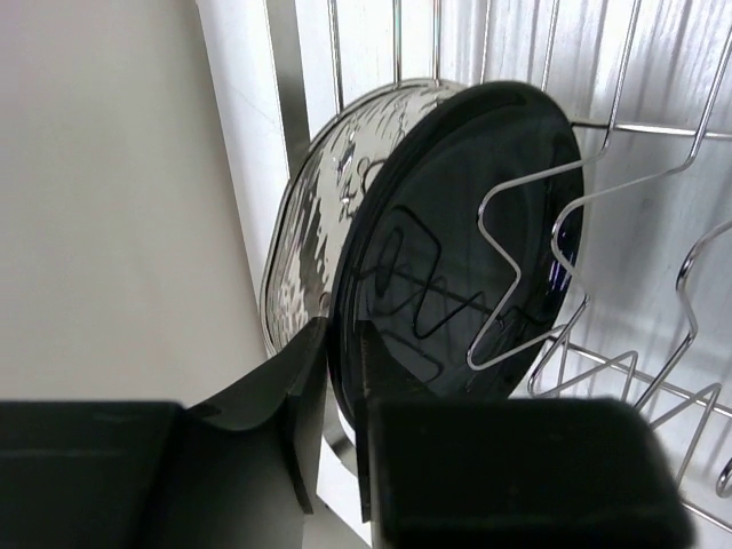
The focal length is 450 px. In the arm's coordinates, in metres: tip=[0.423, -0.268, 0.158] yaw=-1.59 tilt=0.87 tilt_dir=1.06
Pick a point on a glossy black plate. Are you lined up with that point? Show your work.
Glossy black plate: pixel (458, 229)
Where the gripper would land, going straight down: (385, 305)
Error right in the image ~ 0.006 m
Error up in the image ~ 0.022 m
Image right, in the arm's axes = (cos(yaw), sin(yaw)) = (cos(-1.59), sin(-1.59)) = (-0.019, -1.000)
Image up, in the arm's axes = (-sin(yaw), cos(yaw)) = (1.000, -0.019)
Move = error right * image right + error up * image up = 0.006 * (-0.019, -1.000) + 0.022 * (1.000, -0.019) = (0.022, -0.006) m
Target = tip + move = (0.423, -0.268) + (0.022, -0.006) = (0.445, -0.274) m
Distance to move = sqrt(0.022**2 + (-0.006)**2) = 0.023 m
Lined up (within 0.02 m)? 0.023 >= 0.02, so no
